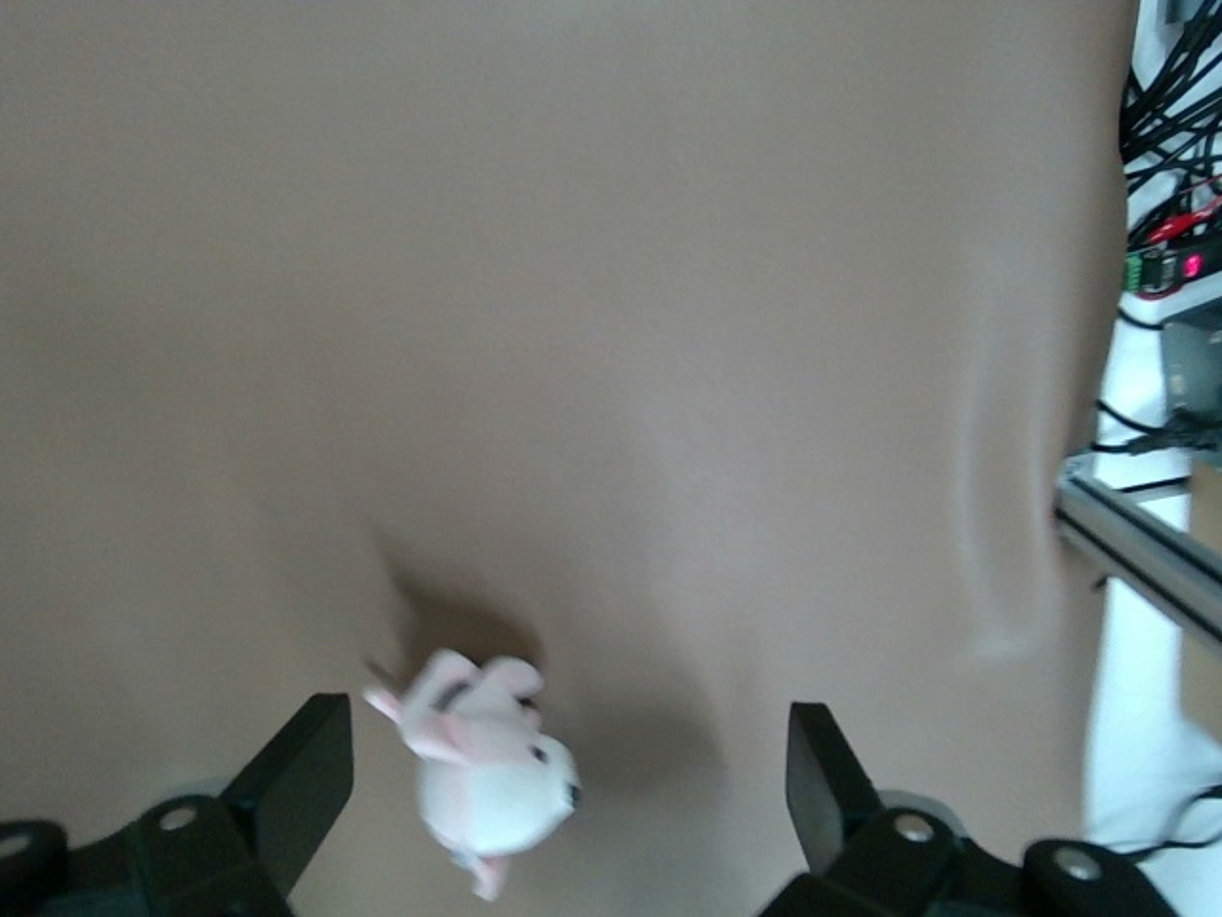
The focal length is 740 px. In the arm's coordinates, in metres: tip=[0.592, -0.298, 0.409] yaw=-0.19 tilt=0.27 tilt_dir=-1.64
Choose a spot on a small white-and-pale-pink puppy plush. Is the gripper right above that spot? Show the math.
Small white-and-pale-pink puppy plush: pixel (499, 784)
Spot straight below the gripper: (582, 360)
Error right in the picture ≈ -0.065 m
Error up in the picture ≈ -0.264 m
Picture right, in the arm's axes = (cos(yaw), sin(yaw)) = (cos(-0.19), sin(-0.19)) = (0.982, -0.189)
Picture up, in the arm's axes = (-sin(yaw), cos(yaw)) = (0.189, 0.982)
Move = error right × picture right + error up × picture up = -0.065 × (0.982, -0.189) + (-0.264) × (0.189, 0.982) = (-0.114, -0.247) m
Target = tip + move = (0.592, -0.298) + (-0.114, -0.247) = (0.478, -0.545) m
Length of the move = √((-0.114)² + (-0.247)²) = 0.272 m
Lined up (within 0.02 m)? 0.272 ≥ 0.02, so no
